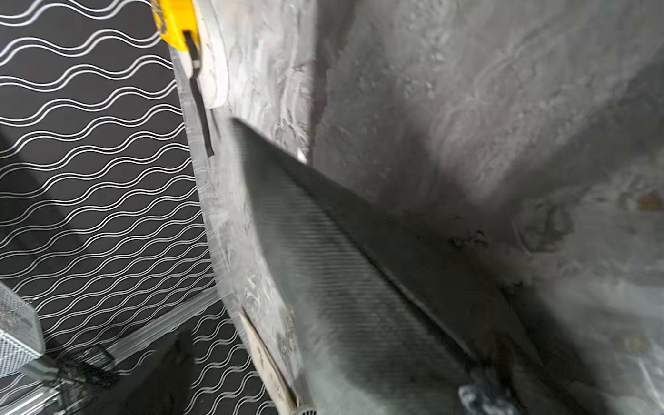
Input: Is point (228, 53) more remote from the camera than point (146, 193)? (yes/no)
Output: No.
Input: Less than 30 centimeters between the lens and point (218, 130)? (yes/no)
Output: No.
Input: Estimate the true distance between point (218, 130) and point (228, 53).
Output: 12.0 centimeters.
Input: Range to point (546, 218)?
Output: 10.5 centimeters.
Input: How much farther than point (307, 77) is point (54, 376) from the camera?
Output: 57.9 centimeters.
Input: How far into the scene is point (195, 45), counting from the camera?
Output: 28.1 centimeters.
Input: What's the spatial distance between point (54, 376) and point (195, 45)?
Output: 83.6 centimeters.
